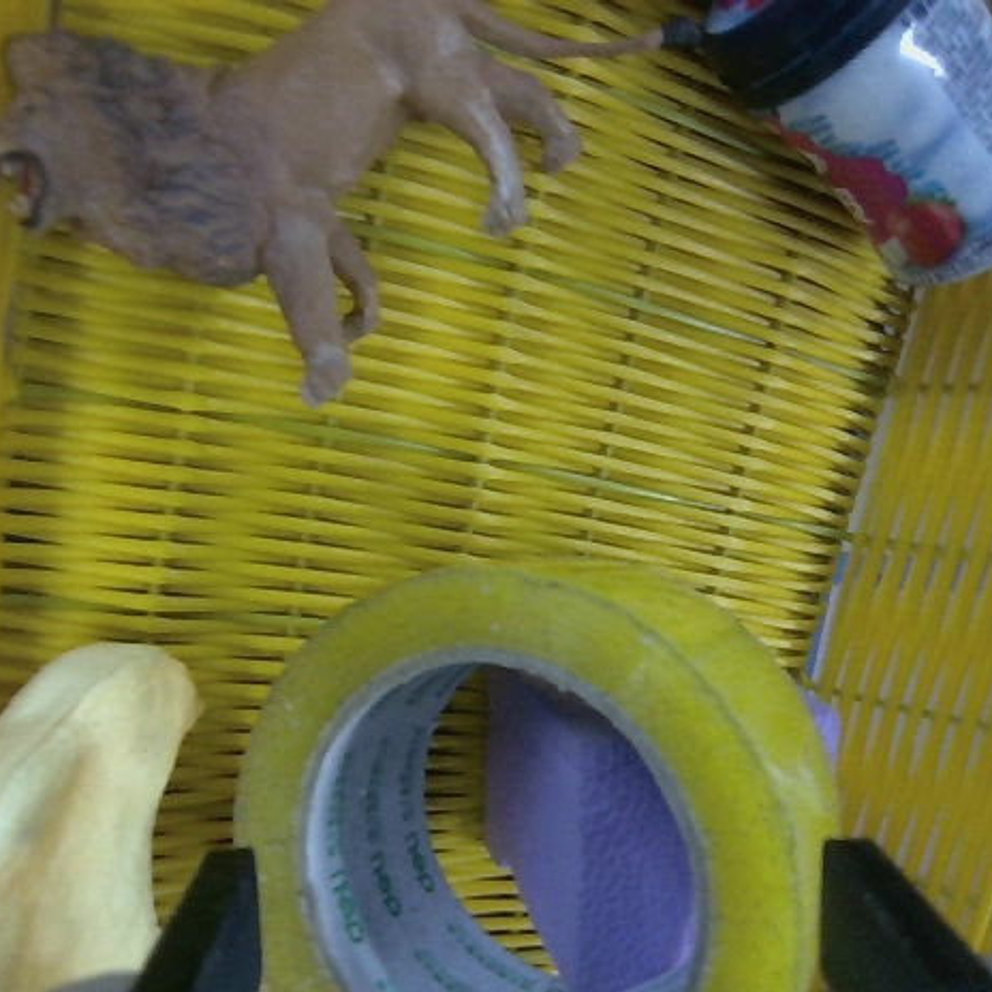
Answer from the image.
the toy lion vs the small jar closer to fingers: toy lion
